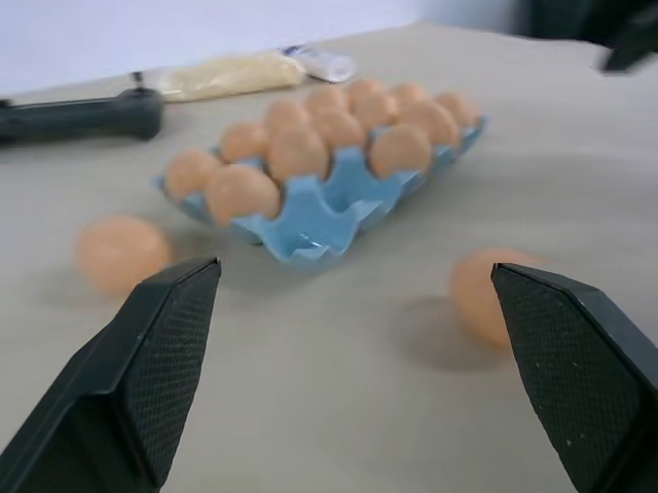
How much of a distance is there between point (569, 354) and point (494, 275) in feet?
0.12

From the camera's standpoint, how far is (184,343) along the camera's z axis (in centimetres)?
7.8

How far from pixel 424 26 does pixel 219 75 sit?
1.844 ft

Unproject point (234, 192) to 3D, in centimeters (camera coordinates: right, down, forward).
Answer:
(-4.9, -2.9, 21.5)

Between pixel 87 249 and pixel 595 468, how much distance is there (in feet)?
0.69

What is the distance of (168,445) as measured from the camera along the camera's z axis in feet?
0.23

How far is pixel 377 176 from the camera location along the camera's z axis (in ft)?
0.85

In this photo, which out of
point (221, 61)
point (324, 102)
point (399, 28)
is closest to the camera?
point (324, 102)

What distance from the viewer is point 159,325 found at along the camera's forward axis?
0.219 ft

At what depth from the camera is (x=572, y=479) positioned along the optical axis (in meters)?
0.07

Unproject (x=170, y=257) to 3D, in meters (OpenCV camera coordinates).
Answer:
(-0.092, 0.005, 0.238)

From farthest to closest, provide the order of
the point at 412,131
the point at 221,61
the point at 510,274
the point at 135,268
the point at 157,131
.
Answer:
the point at 221,61
the point at 157,131
the point at 412,131
the point at 135,268
the point at 510,274

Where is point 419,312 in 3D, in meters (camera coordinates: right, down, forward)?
(0.043, 0.031, 0.194)

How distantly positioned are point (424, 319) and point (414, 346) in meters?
0.02

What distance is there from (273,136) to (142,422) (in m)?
0.23

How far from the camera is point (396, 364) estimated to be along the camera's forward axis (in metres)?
0.17

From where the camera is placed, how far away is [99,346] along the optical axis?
0.204ft

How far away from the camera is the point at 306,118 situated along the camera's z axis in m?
0.30

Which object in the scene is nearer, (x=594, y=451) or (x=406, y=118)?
(x=594, y=451)

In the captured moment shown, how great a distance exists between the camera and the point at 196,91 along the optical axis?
1.662ft

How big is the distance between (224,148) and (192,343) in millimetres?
204

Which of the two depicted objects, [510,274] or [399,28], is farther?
[399,28]

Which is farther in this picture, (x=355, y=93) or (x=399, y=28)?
(x=399, y=28)
